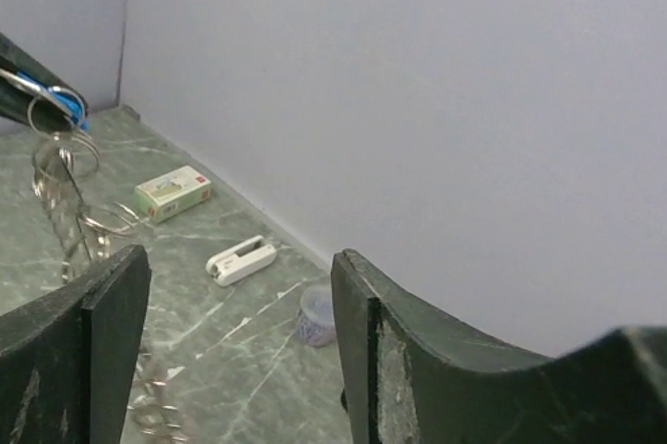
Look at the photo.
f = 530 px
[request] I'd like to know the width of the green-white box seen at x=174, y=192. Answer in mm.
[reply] around 60 millimetres
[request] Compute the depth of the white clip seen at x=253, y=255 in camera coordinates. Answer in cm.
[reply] around 74.8 centimetres
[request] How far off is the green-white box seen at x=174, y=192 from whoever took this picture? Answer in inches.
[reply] around 31.4 inches
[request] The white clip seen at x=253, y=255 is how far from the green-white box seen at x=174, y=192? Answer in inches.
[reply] around 6.2 inches
